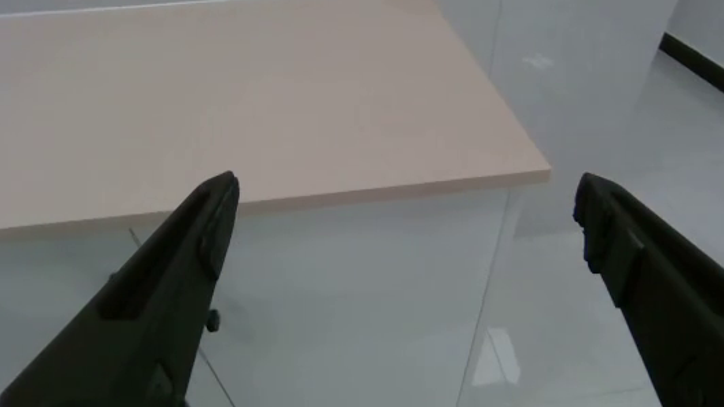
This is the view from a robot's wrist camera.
closest between pixel (530, 87) and pixel (655, 285)	pixel (655, 285)
pixel (630, 360) depth (from camera)	97 cm
pixel (30, 79) observed depth	60 cm
